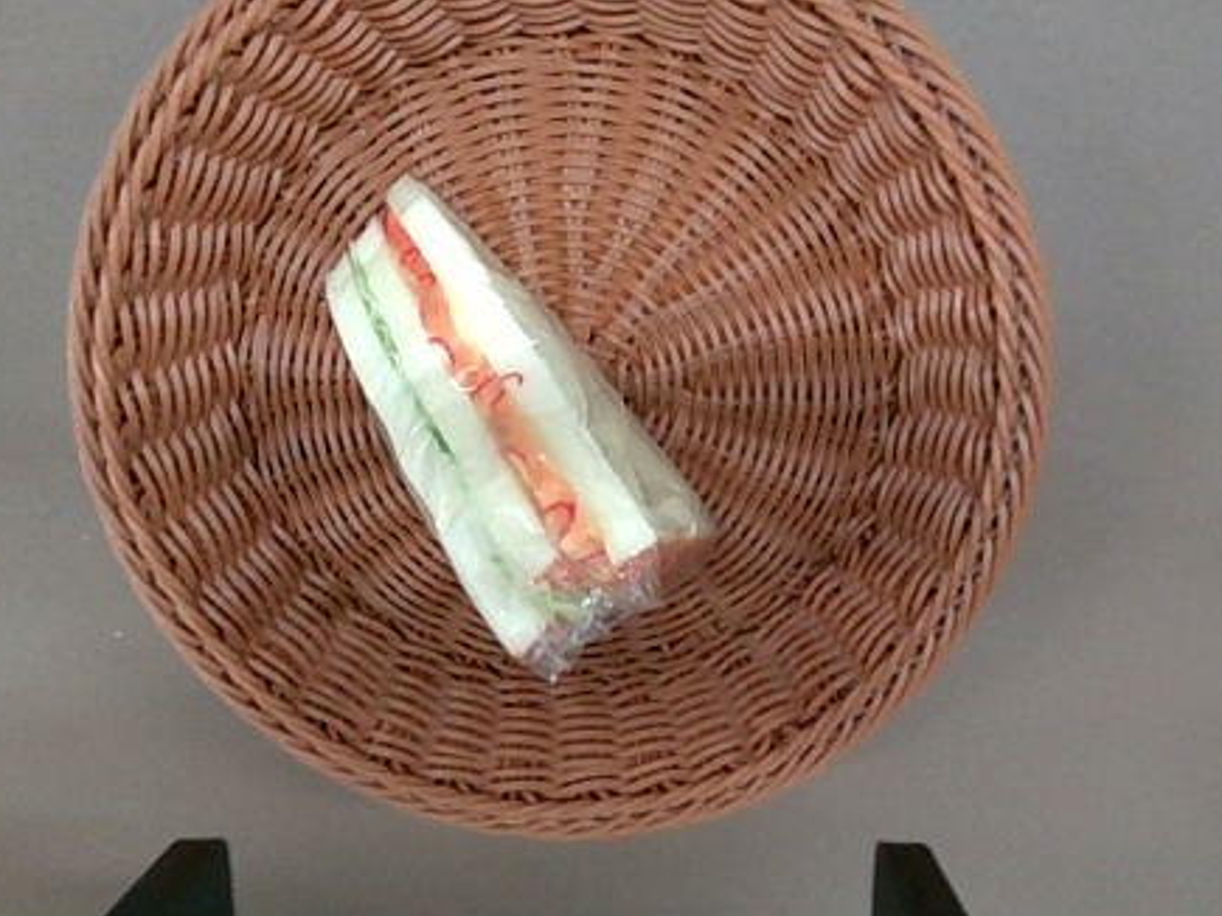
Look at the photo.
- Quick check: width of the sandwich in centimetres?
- 5.8 cm
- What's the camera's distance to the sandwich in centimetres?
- 28.1 cm
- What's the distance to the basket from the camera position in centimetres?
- 35.4 cm
